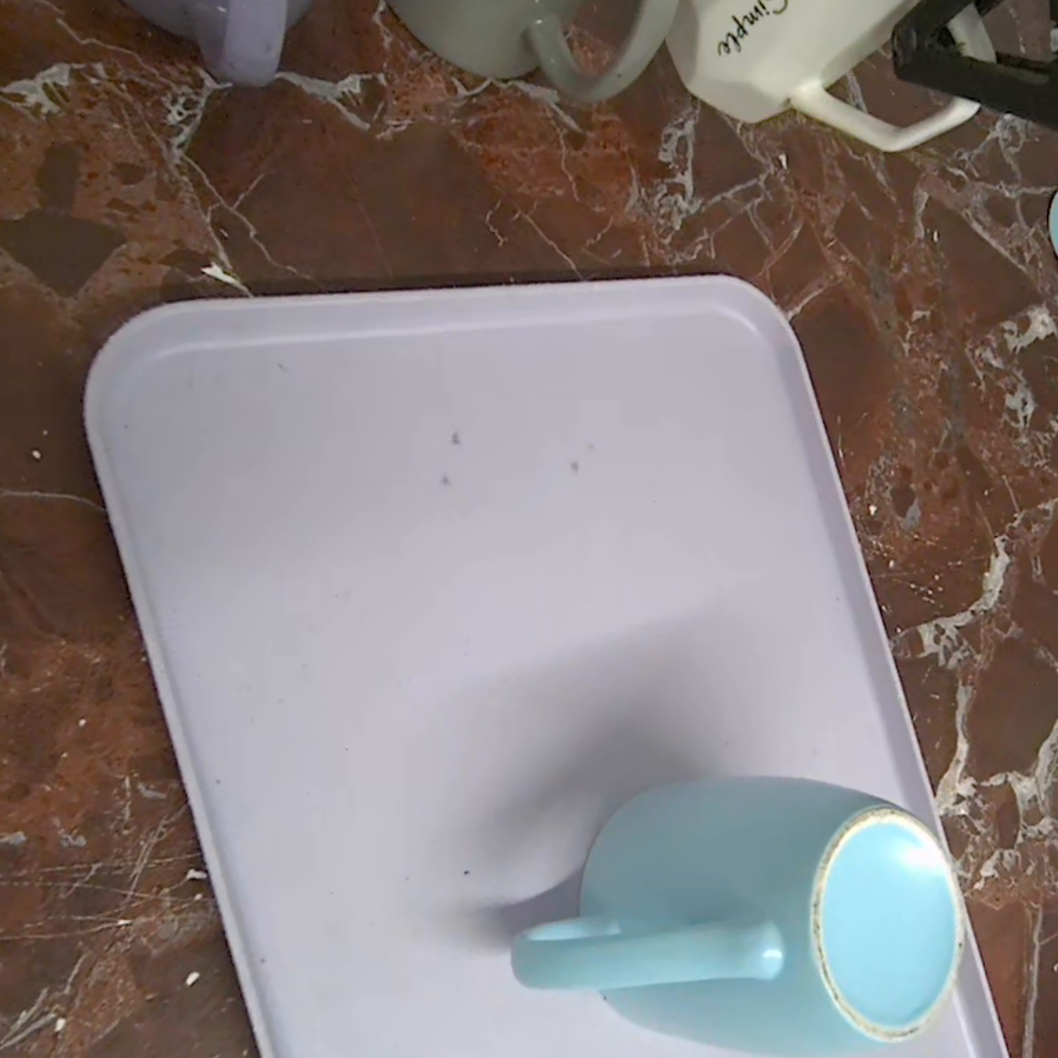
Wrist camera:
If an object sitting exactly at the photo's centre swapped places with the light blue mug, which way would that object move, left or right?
Right.
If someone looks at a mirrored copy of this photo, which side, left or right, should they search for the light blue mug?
Left.
